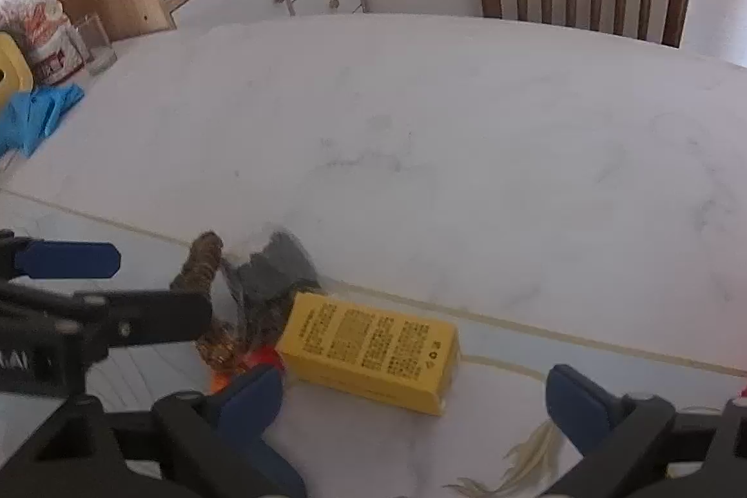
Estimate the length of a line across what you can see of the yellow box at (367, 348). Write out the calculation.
True span ≈ 4.0 cm
Endpoints: (355, 396), (378, 308)
Span in the image = sqrt((378 - 355)^2 + (396 - 308)^2) = 91 px
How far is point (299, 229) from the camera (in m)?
0.280
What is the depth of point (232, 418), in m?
0.098
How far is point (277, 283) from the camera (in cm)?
22.6
